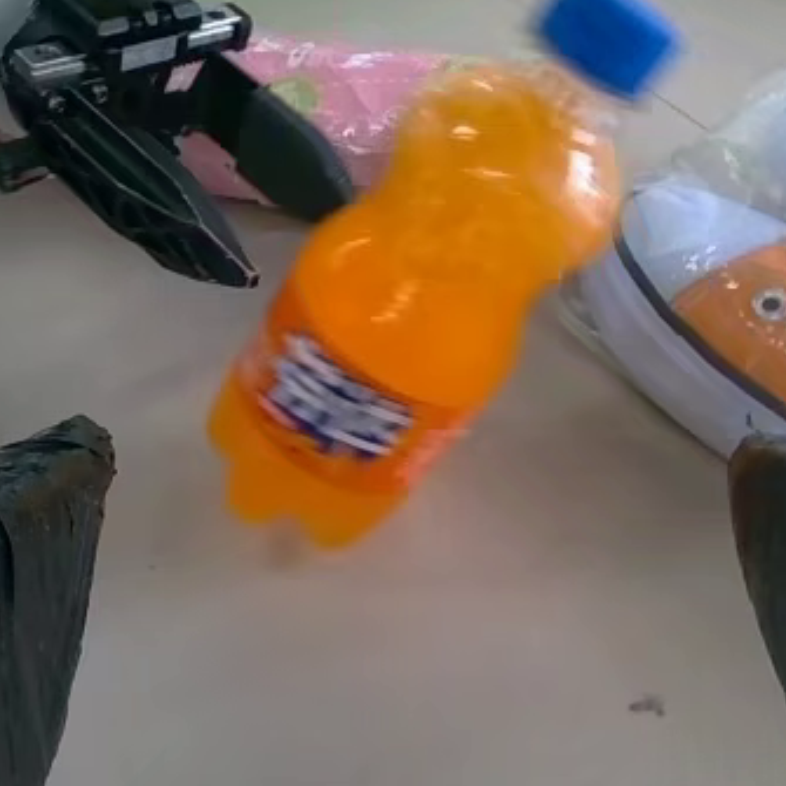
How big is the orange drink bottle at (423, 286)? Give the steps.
Actual span: about 14.7 cm
Opposite edges: (249, 518), (639, 1)
Span in the image = sqrt((639 - 249)^2 + (518 - 1)^2) = 648 px
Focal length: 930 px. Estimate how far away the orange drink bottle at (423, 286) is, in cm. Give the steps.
Depth = focal length * actual span / span in the image = 930 * 14.7 / 648 = 21.1 cm
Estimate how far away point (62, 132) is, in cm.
24.8
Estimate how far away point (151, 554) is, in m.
0.26
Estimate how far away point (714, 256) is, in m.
0.28
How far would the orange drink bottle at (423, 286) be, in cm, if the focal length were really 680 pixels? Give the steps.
Depth = focal length * actual span / span in the image = 680 * 14.7 / 648 = 15.4 cm
